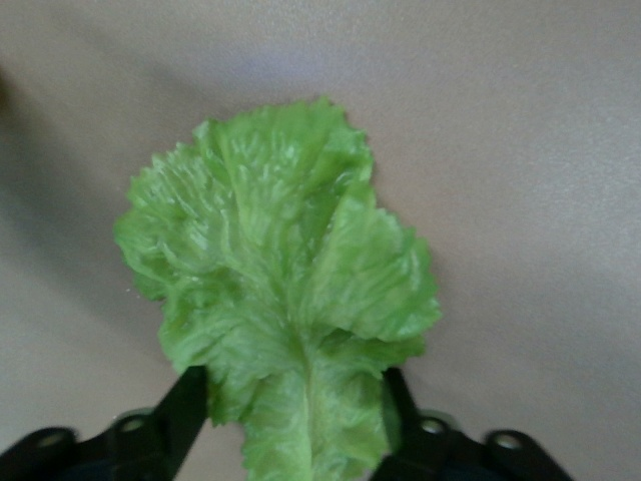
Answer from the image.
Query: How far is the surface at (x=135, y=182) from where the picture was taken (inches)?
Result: 5.4 inches
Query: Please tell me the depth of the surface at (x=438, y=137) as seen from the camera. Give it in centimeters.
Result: 13.0 centimeters
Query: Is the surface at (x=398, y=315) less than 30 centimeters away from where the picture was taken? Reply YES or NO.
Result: YES
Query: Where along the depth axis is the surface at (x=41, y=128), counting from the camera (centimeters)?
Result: 15.3 centimeters
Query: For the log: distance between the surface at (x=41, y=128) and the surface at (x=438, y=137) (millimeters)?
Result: 153 millimeters
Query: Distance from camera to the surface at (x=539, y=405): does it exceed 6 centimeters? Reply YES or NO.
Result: YES
